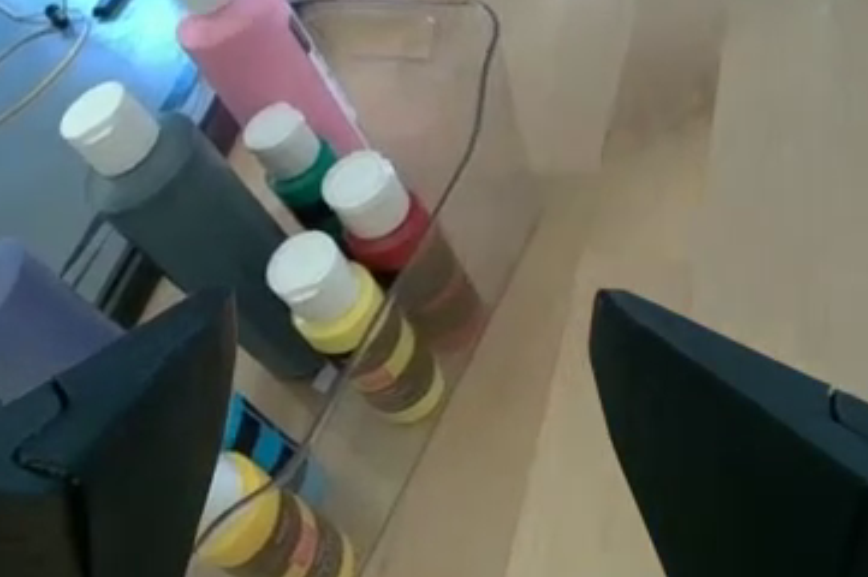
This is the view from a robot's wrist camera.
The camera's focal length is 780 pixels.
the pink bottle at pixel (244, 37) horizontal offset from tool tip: left: 5.0 centimetres
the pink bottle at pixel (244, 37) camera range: 31.9 centimetres
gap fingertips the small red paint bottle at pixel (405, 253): 18.6 centimetres
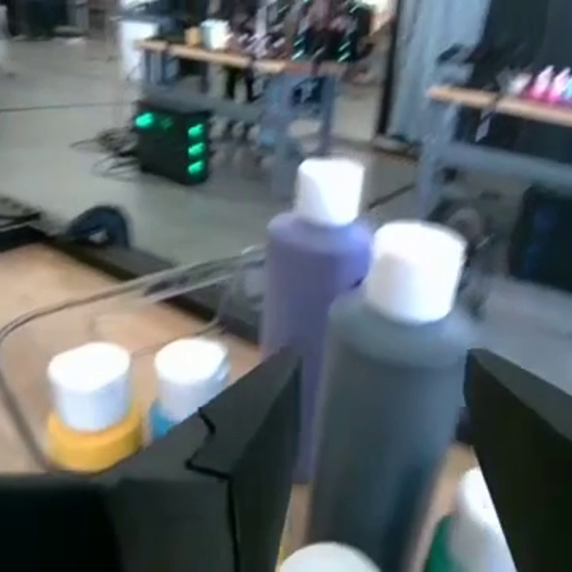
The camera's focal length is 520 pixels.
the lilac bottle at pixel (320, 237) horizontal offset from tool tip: left: 2.0 centimetres
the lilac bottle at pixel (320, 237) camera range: 21.9 centimetres
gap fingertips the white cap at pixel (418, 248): 5.4 centimetres
